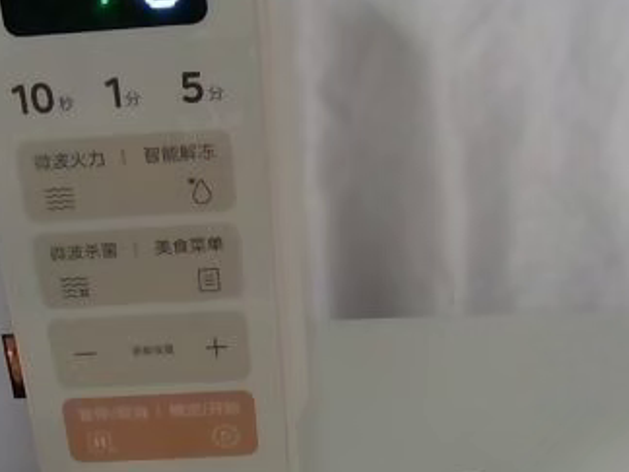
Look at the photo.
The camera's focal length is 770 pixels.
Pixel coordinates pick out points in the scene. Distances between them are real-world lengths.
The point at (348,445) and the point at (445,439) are 4.7 centimetres apart.
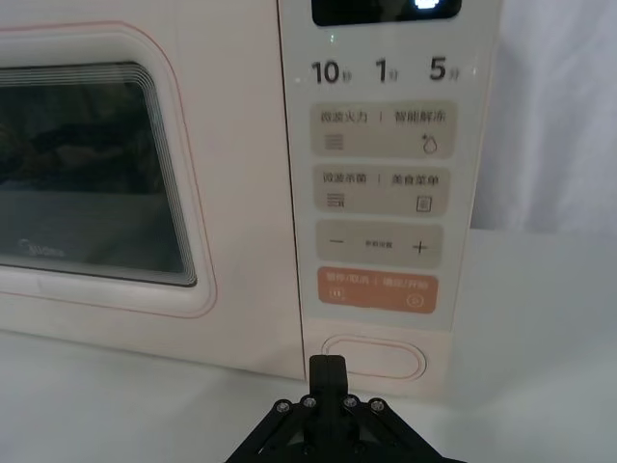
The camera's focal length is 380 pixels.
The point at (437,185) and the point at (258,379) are 17.4 centimetres apart.
